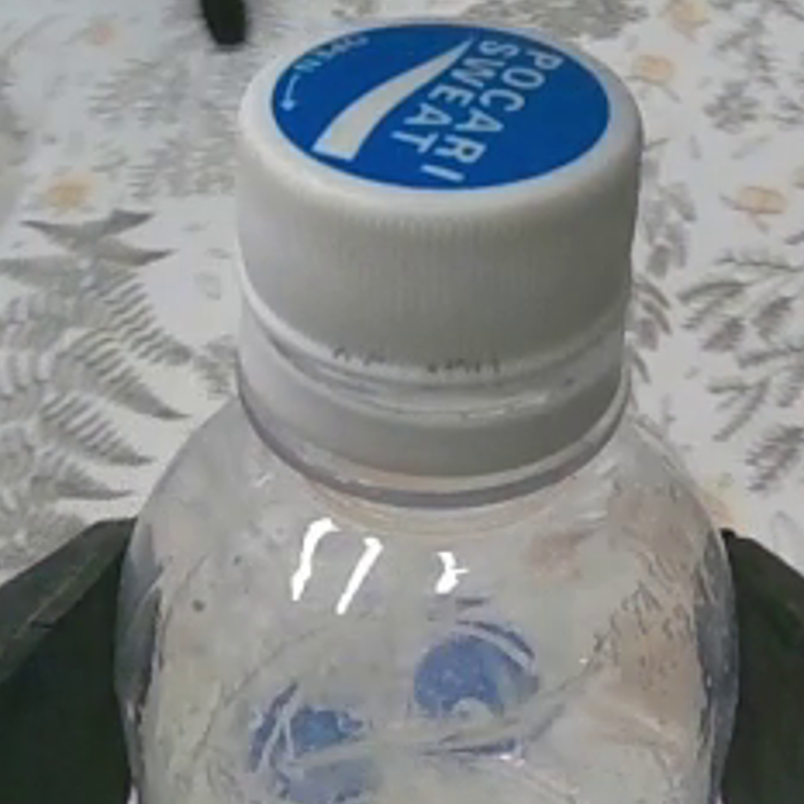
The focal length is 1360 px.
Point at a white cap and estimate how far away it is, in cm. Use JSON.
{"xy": [436, 163], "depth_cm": 9.2}
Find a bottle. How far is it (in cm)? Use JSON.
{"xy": [426, 629], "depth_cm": 11.0}
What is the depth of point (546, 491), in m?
0.108
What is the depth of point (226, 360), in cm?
44.7
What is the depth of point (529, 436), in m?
0.103
